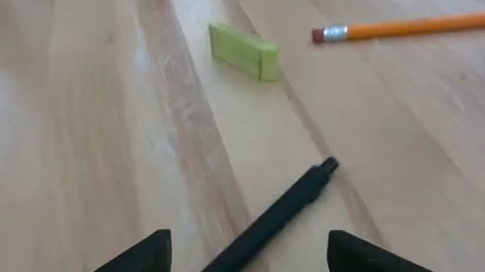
If the black pen near (280, 216) and the orange pencil near (434, 25) were swept leftward together in the camera's view, which of the black pen near (280, 216) or the orange pencil near (434, 25) would be at the back, liable to be bumped from behind?
the orange pencil

In a frame centered on the orange pencil near (434, 25) with image x pointing right, is the x coordinate of the black pen near (280, 216) negative or positive?
negative

If paint floods the photo upward from the bottom, does the small green block near (245, 49) stay clear of it longer than the black pen near (280, 216)?
yes

